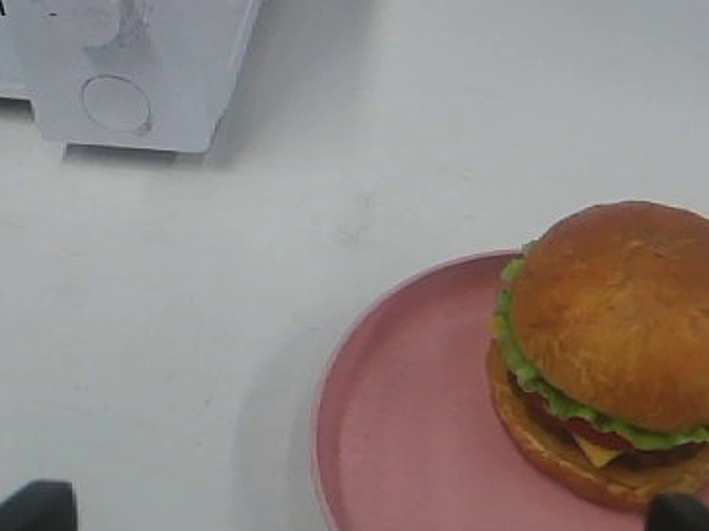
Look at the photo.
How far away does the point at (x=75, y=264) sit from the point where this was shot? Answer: 49.3 cm
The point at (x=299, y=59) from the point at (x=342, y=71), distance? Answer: 2.9 cm
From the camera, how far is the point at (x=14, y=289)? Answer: 48.0 cm
